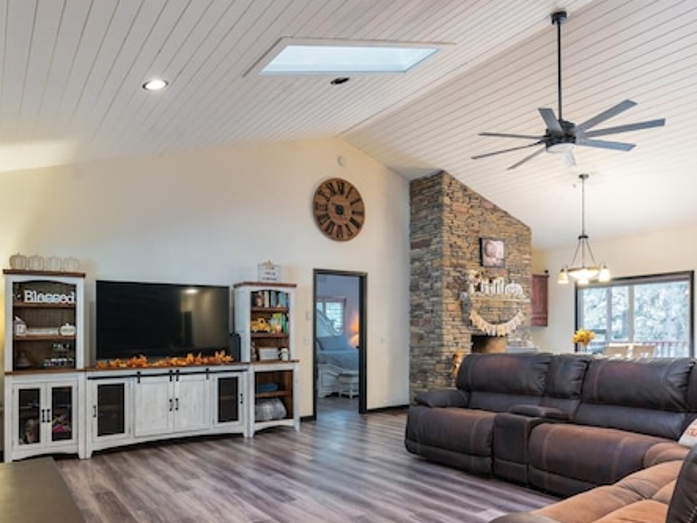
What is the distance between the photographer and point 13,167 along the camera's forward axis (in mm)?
5248

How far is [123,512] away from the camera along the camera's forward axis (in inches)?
141

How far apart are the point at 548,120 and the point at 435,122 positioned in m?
2.68

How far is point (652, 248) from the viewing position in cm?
859

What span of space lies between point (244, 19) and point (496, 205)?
618 centimetres

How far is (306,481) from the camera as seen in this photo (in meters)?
4.37

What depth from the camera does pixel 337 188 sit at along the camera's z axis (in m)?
7.71

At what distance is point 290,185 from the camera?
23.9 feet

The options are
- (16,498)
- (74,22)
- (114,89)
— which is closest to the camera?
(16,498)

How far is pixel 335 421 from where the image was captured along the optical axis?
709cm

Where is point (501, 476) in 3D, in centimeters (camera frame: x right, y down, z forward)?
(121, 171, 432)

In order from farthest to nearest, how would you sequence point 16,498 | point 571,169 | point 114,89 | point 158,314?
point 571,169, point 158,314, point 114,89, point 16,498

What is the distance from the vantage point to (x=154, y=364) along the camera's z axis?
561cm

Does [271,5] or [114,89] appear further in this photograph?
[114,89]

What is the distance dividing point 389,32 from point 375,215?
4.14 m

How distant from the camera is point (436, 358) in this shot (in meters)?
7.77

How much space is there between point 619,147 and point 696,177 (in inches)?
117

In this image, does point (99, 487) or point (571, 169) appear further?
point (571, 169)

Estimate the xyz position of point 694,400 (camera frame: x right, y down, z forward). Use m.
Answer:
(2.35, 0.95, 3.78)

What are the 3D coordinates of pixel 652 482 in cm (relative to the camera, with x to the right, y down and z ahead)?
(144, 105, 261)

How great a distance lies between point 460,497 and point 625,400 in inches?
57.0

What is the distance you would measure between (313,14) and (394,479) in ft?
11.4
